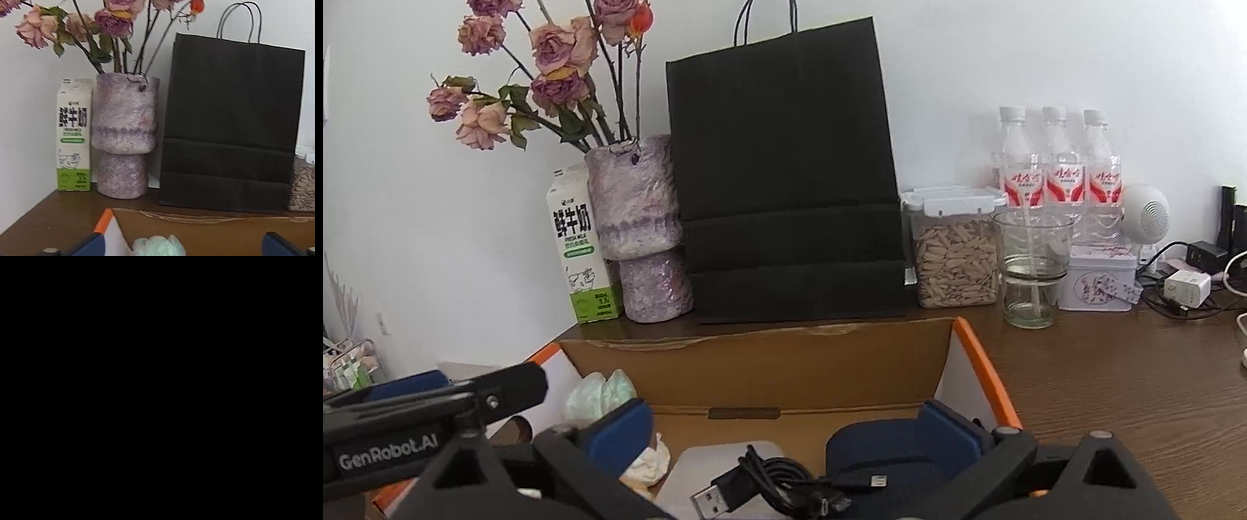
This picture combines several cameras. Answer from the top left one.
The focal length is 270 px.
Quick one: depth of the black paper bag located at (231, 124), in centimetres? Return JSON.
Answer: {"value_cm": 47.2}
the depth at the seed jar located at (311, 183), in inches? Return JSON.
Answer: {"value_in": 18.2}
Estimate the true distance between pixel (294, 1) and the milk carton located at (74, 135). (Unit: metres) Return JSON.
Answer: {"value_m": 0.588}
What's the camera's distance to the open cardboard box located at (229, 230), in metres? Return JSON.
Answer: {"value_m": 0.287}
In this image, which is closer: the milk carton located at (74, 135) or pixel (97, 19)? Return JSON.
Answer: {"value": "pixel (97, 19)"}
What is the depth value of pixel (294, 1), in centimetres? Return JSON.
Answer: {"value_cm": 52.8}
